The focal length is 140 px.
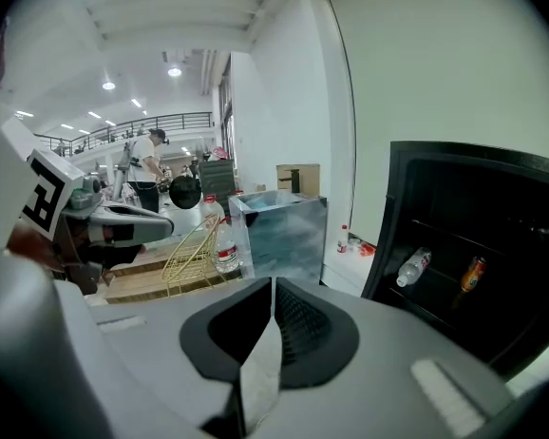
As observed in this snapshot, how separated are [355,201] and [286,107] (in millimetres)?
926

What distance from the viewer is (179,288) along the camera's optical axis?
109.9cm

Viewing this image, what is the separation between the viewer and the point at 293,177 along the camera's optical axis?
977mm

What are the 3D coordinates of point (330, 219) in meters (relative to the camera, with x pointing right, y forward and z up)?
(0.359, 0.897, -0.006)

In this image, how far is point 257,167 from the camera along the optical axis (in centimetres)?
180.0

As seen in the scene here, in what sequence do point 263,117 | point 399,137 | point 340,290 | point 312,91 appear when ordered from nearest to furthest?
point 399,137 < point 312,91 < point 340,290 < point 263,117

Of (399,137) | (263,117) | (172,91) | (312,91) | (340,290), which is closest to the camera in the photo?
(399,137)

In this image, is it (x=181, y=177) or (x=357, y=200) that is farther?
(x=181, y=177)

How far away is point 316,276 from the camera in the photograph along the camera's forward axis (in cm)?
104.4

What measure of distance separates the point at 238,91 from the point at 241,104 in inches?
12.04

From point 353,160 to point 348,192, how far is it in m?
0.22

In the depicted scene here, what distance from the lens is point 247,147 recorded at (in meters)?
2.00

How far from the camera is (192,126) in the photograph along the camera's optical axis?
14.996 ft

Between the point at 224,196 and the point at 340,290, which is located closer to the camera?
the point at 340,290

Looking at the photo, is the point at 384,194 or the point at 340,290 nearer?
the point at 384,194

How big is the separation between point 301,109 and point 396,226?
1.00 meters

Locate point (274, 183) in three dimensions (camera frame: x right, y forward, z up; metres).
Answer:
(0.005, 1.479, 0.374)

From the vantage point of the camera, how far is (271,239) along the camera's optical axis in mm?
743

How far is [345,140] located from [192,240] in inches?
72.08

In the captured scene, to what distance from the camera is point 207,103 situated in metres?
4.50

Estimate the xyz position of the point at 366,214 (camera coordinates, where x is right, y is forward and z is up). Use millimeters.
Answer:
(618, 876, 28)

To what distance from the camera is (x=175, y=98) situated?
150.55 inches

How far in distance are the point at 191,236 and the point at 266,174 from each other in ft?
4.02
